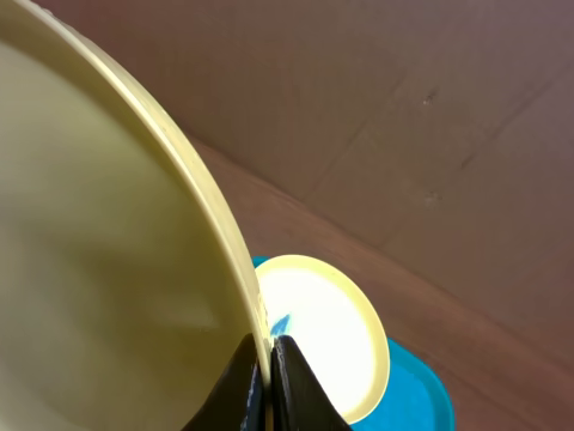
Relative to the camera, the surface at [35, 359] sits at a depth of 12.8 centimetres.
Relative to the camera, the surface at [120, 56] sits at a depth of 55.5 centimetres.
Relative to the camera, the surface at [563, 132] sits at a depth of 49.2 centimetres.
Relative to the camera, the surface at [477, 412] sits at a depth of 50.1 centimetres.
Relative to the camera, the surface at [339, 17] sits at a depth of 47.1 centimetres.
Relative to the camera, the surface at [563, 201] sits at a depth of 54.0 centimetres.
